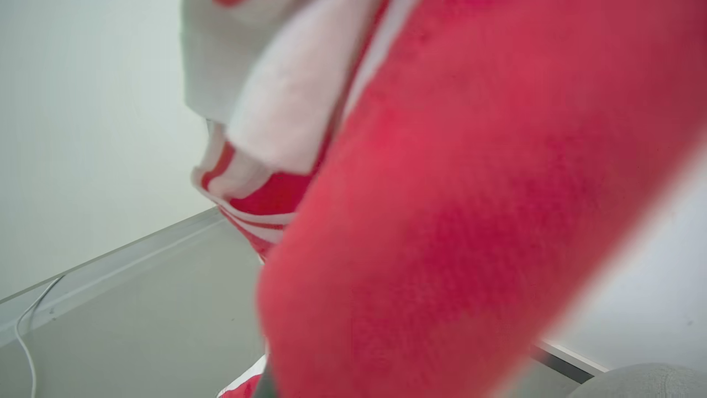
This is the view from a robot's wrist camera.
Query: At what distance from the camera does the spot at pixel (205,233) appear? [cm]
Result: About 86 cm from the camera.
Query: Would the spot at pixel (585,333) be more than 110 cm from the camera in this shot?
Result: No
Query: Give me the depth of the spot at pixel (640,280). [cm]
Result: It's 45 cm away.
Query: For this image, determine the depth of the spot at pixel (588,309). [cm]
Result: It's 52 cm away.
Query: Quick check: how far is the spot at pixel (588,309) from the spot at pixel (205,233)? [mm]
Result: They're about 1019 mm apart.
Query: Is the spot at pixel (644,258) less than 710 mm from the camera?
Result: Yes
